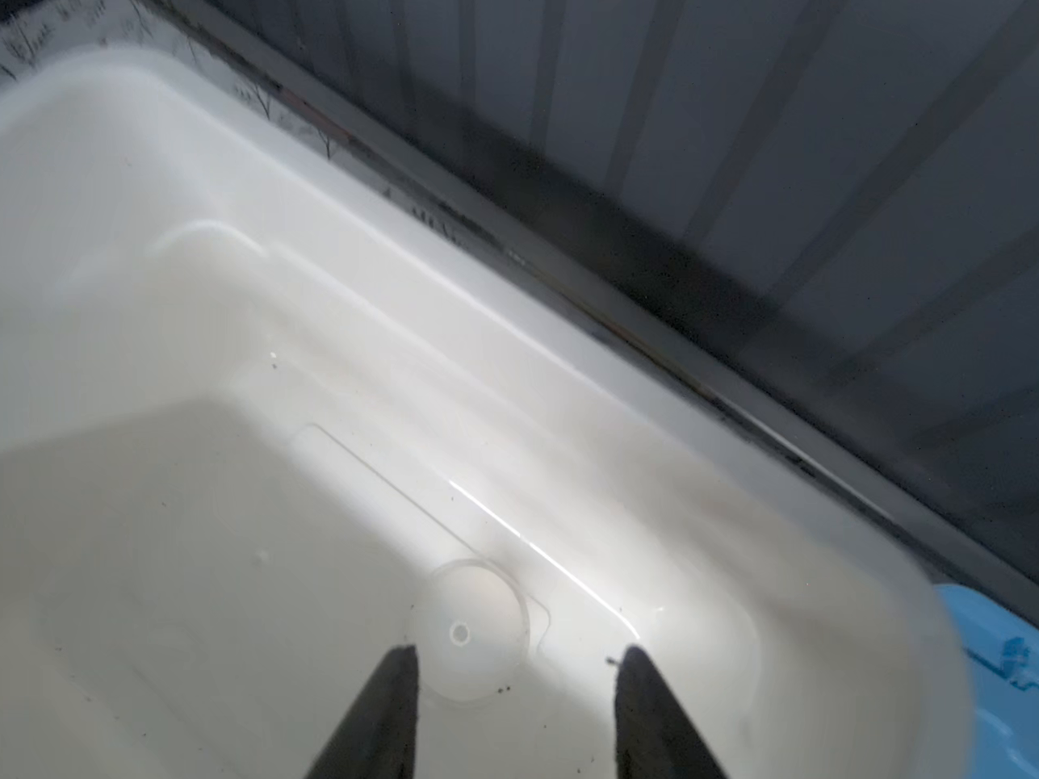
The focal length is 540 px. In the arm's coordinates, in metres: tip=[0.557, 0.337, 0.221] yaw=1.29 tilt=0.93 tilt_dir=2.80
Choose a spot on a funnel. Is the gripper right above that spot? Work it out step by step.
Funnel: pixel (467, 631)
Where the gripper would land: (480, 663)
Offset right in the picture ~ -0.007 m
Offset up in the picture ~ 0.014 m
Picture right, in the arm's axes = (cos(yaw), sin(yaw)) = (cos(1.29), sin(1.29)) = (0.277, 0.961)
Picture up, in the arm's axes = (-sin(yaw), cos(yaw)) = (-0.961, 0.277)
Move = offset right * picture right + offset up * picture up = -0.007 * (0.277, 0.961) + 0.014 * (-0.961, 0.277) = (-0.015, -0.003) m
Goal = tip + move = (0.557, 0.337) + (-0.015, -0.003) = (0.542, 0.334) m
Distance to move = sqrt((-0.015)**2 + (-0.003)**2) = 0.015 m
Lined up (within 0.02 m)? 0.015 < 0.02, so yes
